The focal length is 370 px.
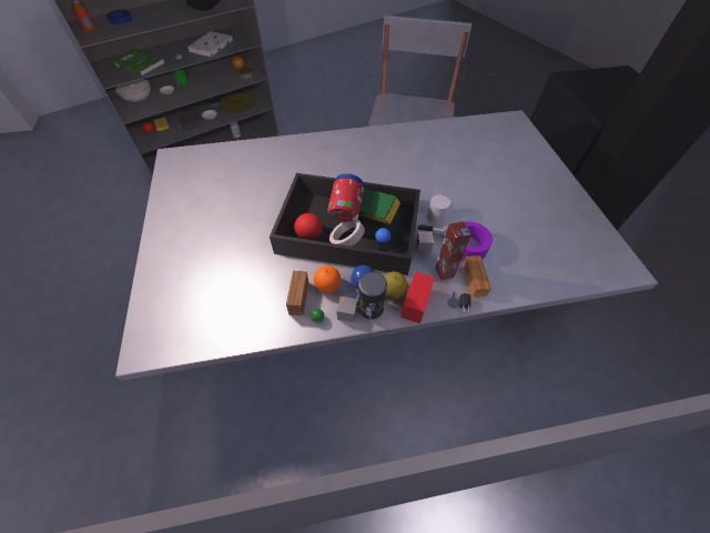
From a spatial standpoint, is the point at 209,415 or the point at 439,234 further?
the point at 209,415

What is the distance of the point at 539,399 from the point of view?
62.32 inches

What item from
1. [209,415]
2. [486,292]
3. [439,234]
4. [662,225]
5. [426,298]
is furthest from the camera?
[662,225]

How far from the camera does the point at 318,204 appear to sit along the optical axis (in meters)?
1.160

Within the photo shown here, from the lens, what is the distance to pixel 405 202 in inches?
44.80

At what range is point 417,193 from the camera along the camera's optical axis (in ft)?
3.572

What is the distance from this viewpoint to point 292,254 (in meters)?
1.037

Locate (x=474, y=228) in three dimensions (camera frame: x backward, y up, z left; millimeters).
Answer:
(-1057, 109, -339)

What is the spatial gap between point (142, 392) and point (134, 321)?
85.3cm

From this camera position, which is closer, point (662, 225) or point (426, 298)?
point (426, 298)

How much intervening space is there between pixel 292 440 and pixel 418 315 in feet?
2.991

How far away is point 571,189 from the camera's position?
47.78 inches

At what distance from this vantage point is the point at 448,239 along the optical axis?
2.949 ft

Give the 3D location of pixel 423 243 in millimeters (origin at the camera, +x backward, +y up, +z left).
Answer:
(-1033, 63, -190)

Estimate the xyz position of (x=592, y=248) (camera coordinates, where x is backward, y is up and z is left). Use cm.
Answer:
(-107.1, 5.3, -68.6)

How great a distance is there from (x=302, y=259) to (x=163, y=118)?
192.7 cm

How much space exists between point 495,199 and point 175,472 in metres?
1.522

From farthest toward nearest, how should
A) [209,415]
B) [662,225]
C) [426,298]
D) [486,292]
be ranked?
[662,225] → [209,415] → [486,292] → [426,298]

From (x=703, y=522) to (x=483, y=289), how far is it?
1324 mm

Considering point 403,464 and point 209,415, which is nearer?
point 403,464

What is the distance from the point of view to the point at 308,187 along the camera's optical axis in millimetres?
1162

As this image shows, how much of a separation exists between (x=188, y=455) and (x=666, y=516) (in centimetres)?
178.5

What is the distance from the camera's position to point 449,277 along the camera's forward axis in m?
0.999
